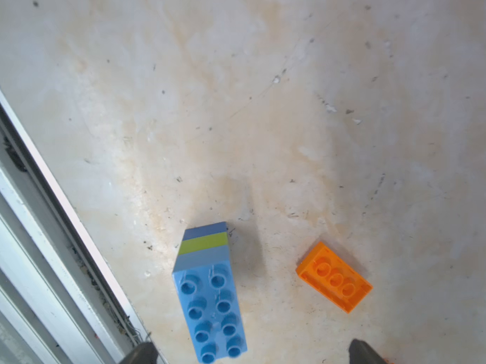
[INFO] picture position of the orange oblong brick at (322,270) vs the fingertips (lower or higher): higher
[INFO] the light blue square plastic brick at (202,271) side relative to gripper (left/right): left
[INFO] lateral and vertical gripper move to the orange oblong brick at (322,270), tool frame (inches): 2.2 right; 1.7 down
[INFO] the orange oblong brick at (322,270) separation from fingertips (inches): 4.7
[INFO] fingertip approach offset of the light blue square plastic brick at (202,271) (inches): 1.7
